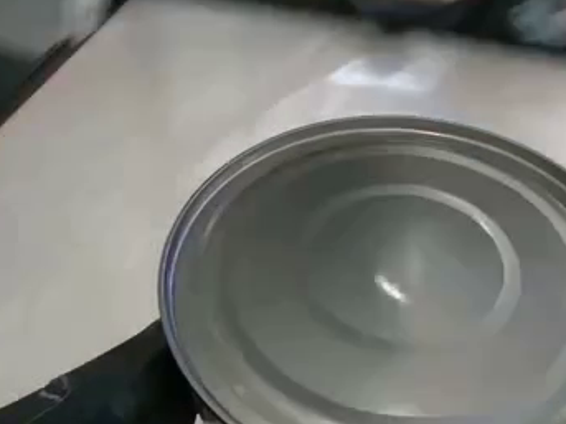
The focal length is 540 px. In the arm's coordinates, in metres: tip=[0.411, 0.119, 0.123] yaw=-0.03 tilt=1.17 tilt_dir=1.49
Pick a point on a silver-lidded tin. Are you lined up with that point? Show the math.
Silver-lidded tin: pixel (401, 309)
Spot straight below the gripper: (412, 340)
Offset right in the image ≈ -0.006 m
Offset up in the image ≈ -0.007 m (as if seen from straight overhead; perspective puts the point's pixel above the landing spot)
Image right, in the arm's axes = (cos(yaw), sin(yaw)) = (cos(-0.03), sin(-0.03)) = (1.000, -0.030)
Image up, in the arm's axes = (-sin(yaw), cos(yaw)) = (0.030, 1.000)
Move = offset right × image right + offset up × image up = -0.006 × (1.000, -0.030) + (-0.007) × (0.030, 1.000) = (-0.006, -0.007) m
New position = tip + move = (0.411, 0.119) + (-0.006, -0.007) = (0.405, 0.112) m
Distance to move = √((-0.006)² + (-0.007)²) = 0.009 m
Lined up (within 0.02 m)? 0.009 < 0.02, so yes
